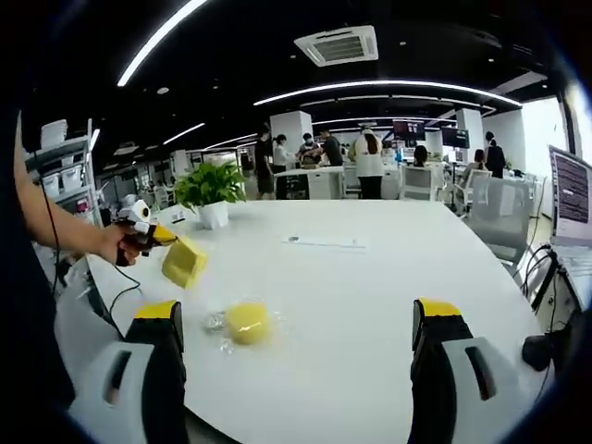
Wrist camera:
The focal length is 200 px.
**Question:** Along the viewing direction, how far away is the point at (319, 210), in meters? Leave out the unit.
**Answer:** 0.992

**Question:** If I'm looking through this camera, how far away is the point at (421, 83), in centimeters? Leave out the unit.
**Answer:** 255.6

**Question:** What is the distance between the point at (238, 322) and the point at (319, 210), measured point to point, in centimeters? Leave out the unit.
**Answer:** 76.9

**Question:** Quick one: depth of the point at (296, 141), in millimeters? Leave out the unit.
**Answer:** 5560

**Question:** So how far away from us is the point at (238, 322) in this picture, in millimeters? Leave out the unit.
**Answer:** 286

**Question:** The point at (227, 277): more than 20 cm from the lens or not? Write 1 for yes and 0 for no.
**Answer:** 1

